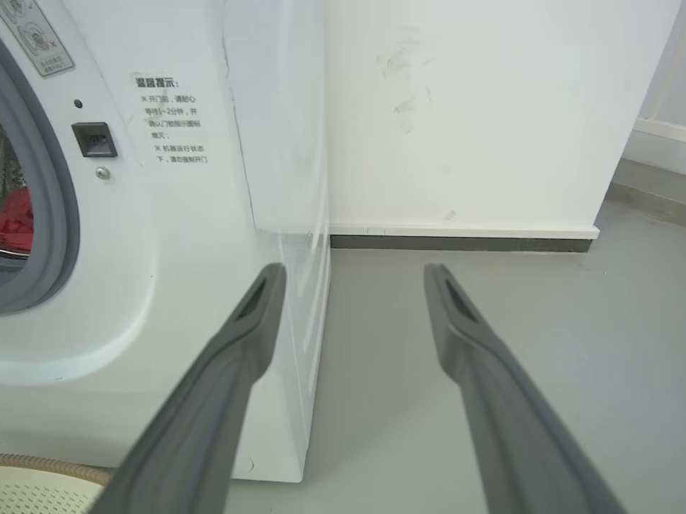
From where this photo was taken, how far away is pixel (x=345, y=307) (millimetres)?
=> About 789 millimetres.
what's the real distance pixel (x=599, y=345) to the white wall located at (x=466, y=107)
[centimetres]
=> 55.6 centimetres
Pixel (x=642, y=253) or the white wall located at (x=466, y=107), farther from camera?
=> Pixel (x=642, y=253) is farther.
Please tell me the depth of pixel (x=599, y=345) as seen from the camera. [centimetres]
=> Close to 67.4 centimetres.
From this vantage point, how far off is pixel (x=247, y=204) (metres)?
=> About 0.226 metres from the camera.
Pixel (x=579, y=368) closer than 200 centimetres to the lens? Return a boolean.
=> true
